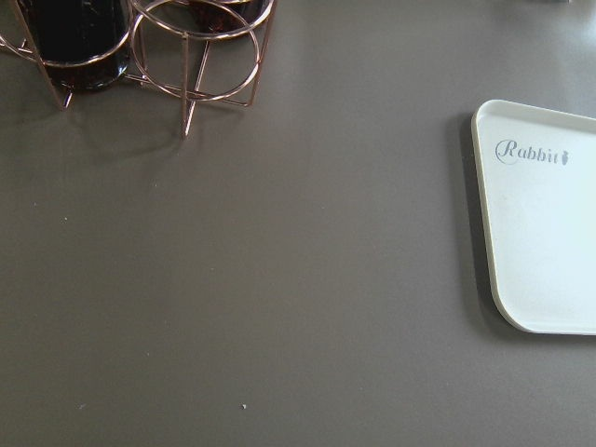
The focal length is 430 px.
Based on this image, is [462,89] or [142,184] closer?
[142,184]

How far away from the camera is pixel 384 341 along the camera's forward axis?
330 millimetres

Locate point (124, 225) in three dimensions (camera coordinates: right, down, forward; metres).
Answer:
(-0.124, 0.000, 0.308)

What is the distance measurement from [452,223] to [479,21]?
244mm

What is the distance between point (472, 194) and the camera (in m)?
0.39

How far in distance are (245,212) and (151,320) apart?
0.10 metres

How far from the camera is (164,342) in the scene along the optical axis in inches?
11.46

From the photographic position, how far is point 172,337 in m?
0.29

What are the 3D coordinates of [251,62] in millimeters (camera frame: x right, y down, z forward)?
(-41, -142, 378)

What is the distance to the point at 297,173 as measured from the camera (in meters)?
0.36

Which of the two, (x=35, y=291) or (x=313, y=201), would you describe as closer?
(x=35, y=291)

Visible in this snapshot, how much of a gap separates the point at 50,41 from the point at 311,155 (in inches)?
7.87

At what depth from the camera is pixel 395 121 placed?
1.304 ft

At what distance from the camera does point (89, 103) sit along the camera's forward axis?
32.9 centimetres

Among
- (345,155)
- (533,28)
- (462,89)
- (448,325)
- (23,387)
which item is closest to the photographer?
(23,387)

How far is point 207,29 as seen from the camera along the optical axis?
0.37 metres

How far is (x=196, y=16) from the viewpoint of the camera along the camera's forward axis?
36.4 centimetres

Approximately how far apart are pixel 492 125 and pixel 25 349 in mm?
429

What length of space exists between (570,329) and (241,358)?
28.1 cm

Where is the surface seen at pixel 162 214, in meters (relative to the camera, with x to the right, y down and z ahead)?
(-0.099, -0.008, 0.317)

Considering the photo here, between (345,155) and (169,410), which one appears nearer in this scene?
(169,410)

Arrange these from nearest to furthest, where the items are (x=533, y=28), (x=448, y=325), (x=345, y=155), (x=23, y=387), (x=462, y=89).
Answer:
1. (x=23, y=387)
2. (x=448, y=325)
3. (x=345, y=155)
4. (x=462, y=89)
5. (x=533, y=28)

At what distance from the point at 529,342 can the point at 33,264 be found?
0.38m
